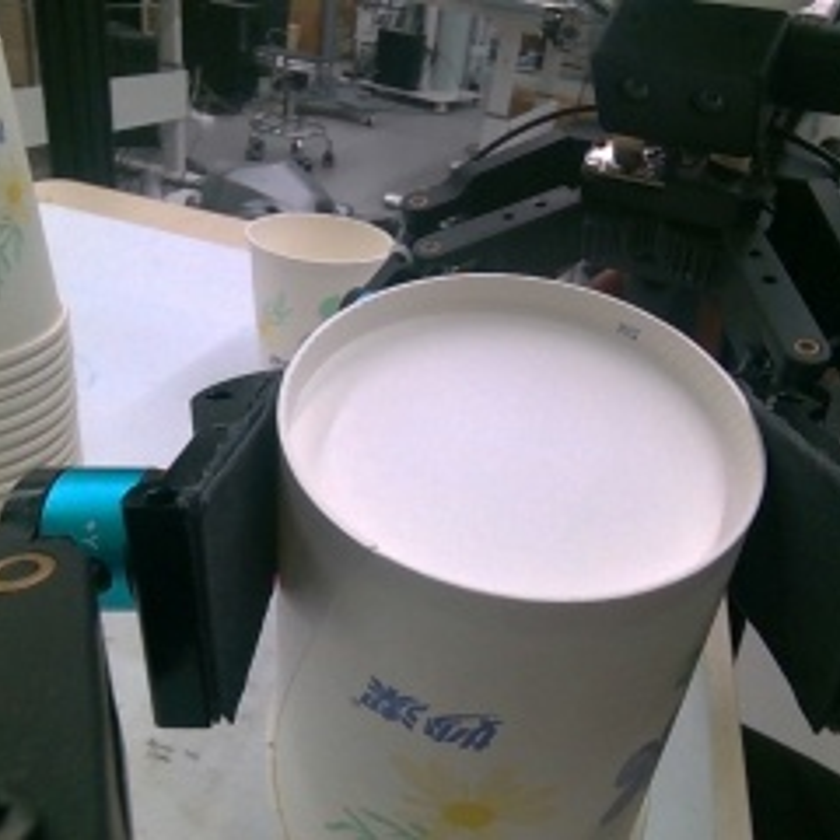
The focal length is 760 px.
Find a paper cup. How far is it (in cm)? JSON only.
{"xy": [523, 446], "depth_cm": 8.3}
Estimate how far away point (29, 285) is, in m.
0.218
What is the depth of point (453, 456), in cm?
8.1
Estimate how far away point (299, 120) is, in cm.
356.9
